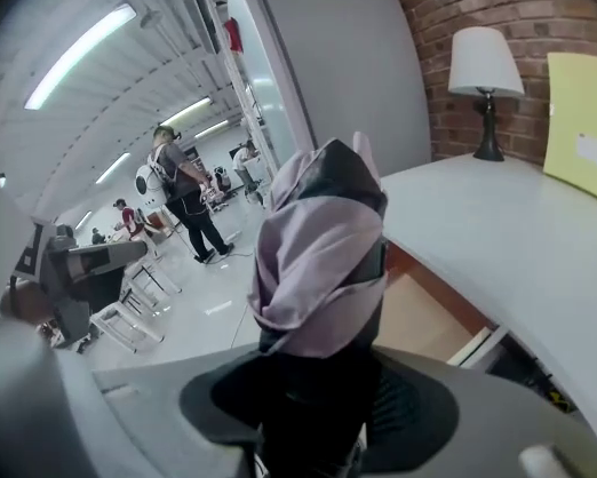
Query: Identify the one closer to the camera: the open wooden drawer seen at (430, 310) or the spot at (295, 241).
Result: The spot at (295, 241) is closer.
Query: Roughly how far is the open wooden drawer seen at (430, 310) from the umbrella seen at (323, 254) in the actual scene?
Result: Just about 373 mm.
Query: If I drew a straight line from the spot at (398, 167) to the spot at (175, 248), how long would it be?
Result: About 3950 mm apart.
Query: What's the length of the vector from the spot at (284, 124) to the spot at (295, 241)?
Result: That's roughly 511 mm.
